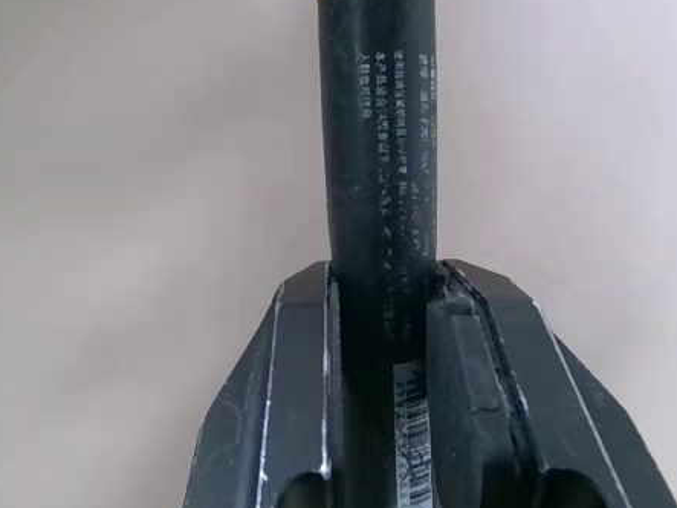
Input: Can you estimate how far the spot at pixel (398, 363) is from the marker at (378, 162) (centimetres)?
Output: 3 cm
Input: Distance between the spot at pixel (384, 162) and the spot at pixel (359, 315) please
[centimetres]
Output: 2 cm
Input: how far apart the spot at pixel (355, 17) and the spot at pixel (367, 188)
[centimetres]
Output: 2 cm
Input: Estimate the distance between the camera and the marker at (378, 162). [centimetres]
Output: 8 cm
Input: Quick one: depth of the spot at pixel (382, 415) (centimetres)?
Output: 9 cm
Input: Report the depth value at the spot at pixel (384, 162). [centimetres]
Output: 8 cm
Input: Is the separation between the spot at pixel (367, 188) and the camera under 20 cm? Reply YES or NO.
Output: YES
